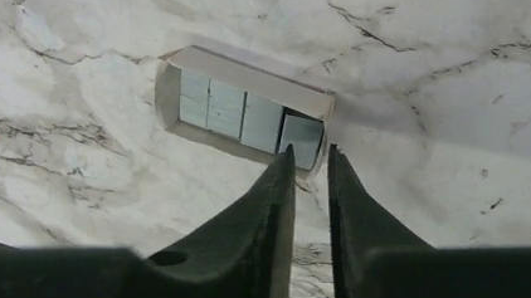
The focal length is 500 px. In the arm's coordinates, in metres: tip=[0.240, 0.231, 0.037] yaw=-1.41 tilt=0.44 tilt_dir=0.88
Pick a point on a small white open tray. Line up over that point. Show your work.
Small white open tray: pixel (251, 77)
Going straight down, the gripper lands at: (324, 138)
Gap right in the picture: about -0.027 m
Gap up in the picture: about 0.016 m
Picture right, in the arm's axes = (cos(yaw), sin(yaw)) = (cos(-1.41), sin(-1.41)) = (0.160, -0.987)
Picture up, in the arm's axes = (-sin(yaw), cos(yaw)) = (0.987, 0.160)
Move = gap right * picture right + gap up * picture up = -0.027 * (0.160, -0.987) + 0.016 * (0.987, 0.160) = (0.011, 0.029) m
New position = tip + move = (0.240, 0.231) + (0.011, 0.029) = (0.251, 0.260) m
Distance to move = sqrt(0.011^2 + 0.029^2) = 0.031 m
Lined up before moving (within 0.02 m)? 0.031 >= 0.02, so no
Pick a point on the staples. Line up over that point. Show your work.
Staples: pixel (213, 104)
Going straight down, the gripper lands at: (324, 138)
Gap right in the picture: about -0.038 m
Gap up in the picture: about 0.007 m
Picture right, in the arm's axes = (cos(yaw), sin(yaw)) = (cos(-1.41), sin(-1.41)) = (0.160, -0.987)
Picture up, in the arm's axes = (-sin(yaw), cos(yaw)) = (0.987, 0.160)
Move = gap right * picture right + gap up * picture up = -0.038 * (0.160, -0.987) + 0.007 * (0.987, 0.160) = (0.001, 0.039) m
New position = tip + move = (0.240, 0.231) + (0.001, 0.039) = (0.241, 0.270) m
Distance to move = sqrt(0.001^2 + 0.039^2) = 0.039 m
Lined up before moving (within 0.02 m)? 0.039 >= 0.02, so no
